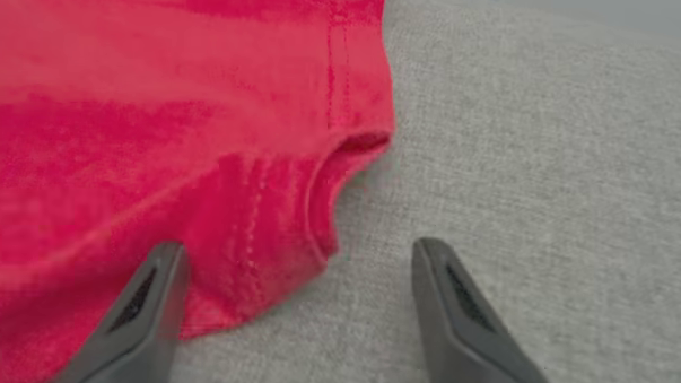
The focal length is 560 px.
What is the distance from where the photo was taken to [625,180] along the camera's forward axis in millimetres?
144

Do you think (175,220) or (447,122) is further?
(447,122)

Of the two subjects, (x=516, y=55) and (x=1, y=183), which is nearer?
(x=1, y=183)

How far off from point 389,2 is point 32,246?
0.154 m

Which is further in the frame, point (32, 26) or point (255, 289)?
point (32, 26)

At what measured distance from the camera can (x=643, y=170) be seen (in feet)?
0.486

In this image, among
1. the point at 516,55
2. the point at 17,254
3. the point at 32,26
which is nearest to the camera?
the point at 17,254

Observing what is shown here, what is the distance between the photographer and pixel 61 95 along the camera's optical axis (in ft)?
0.377

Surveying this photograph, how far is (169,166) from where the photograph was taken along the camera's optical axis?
11.5 cm

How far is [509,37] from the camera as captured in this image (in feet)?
0.659

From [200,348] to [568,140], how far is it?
0.362ft

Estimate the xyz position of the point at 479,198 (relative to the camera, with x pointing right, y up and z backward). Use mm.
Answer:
(31, -2, -131)

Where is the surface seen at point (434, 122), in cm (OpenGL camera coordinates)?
(2.4, 1.8, -15.0)

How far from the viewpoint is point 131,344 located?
75 mm

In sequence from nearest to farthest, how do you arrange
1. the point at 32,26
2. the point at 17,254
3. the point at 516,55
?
the point at 17,254
the point at 32,26
the point at 516,55

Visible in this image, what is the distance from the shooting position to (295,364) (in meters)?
0.094

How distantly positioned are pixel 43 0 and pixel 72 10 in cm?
1.0

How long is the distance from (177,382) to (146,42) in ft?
0.329

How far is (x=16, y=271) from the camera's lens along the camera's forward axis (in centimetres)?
9.1

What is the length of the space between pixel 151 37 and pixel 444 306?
0.372 feet

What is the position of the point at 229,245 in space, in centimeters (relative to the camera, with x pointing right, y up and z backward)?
(-2.0, -1.0, -10.0)

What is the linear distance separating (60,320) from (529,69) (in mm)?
154

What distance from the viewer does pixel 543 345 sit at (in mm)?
105
